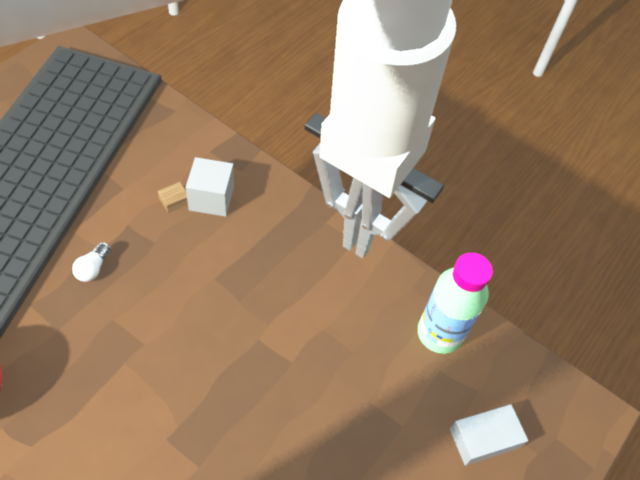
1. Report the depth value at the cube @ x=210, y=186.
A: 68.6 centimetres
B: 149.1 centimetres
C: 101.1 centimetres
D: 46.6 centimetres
A
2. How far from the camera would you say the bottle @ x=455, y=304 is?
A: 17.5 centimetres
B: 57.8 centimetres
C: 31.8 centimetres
B
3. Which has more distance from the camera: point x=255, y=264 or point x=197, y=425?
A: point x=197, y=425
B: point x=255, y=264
B
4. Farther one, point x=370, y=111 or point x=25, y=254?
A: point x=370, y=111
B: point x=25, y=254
B
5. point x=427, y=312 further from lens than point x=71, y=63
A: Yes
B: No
B
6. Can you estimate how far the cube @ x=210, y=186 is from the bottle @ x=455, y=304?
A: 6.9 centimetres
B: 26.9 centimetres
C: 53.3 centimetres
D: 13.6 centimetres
B
